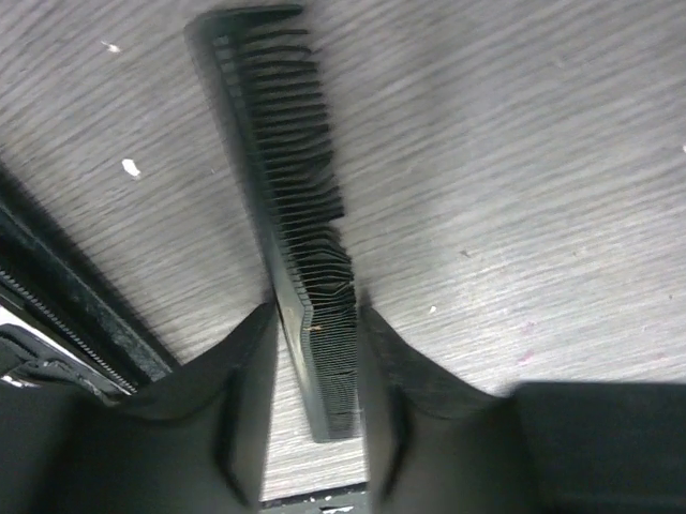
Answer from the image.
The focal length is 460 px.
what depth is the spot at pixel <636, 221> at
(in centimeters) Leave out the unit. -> 13
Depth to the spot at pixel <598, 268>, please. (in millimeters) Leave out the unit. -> 138
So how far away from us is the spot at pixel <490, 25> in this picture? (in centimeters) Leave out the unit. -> 9
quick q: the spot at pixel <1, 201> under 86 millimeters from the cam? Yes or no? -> No.
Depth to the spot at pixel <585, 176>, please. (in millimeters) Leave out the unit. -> 117
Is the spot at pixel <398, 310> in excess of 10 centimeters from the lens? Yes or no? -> Yes.
